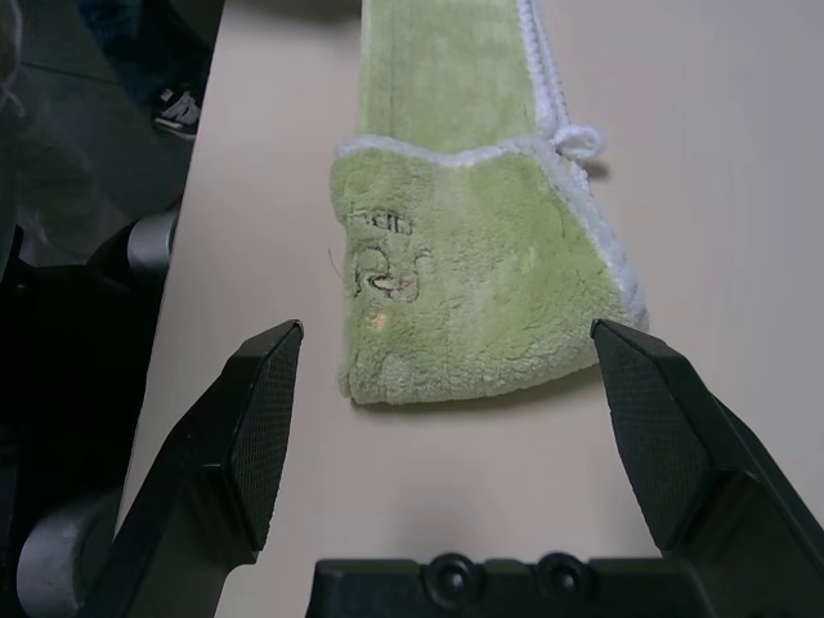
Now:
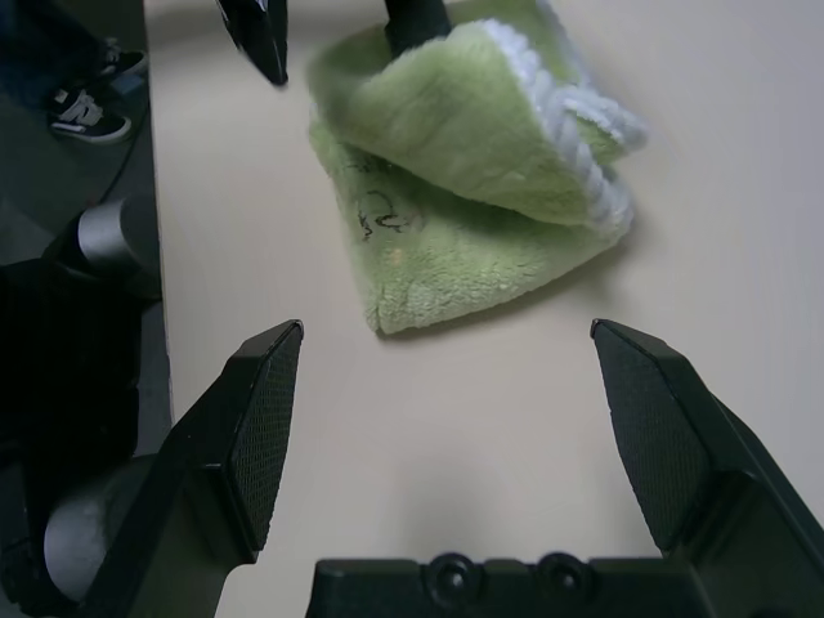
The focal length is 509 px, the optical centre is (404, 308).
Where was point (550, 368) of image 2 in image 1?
[526, 478]
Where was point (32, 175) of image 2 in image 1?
[128, 163]
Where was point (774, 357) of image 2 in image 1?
hidden
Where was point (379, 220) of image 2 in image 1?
[371, 280]
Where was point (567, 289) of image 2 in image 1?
[564, 390]
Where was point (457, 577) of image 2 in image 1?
on the gripper
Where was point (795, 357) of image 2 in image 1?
out of view
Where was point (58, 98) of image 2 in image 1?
[164, 96]
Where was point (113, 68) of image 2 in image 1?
hidden
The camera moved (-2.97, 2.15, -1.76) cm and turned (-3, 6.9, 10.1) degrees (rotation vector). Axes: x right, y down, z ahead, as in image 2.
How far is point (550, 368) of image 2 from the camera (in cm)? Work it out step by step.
Match in image 1: (526, 478)
Lens distortion: small
Corrected for the turn = (526, 478) rotated by (3, -6.9, -10.1) degrees = (486, 428)
Disparity in x = 486 - 550 = -64 px
Pixels from centre = 486 - 404 = 82 px
Depth = (focal length * move right - pixels from centre * move ahead) / disparity = (509 * (-2.97) - 82 * (-1.76)) / (-64) = (-1511.73 - (-144.32)) / (-64) = -1367.41 / (-64) = 21.4 cm
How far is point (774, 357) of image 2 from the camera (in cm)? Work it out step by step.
Match in image 1: hidden, so can't triangulate
Depth by eye ≈ 19.8 cm
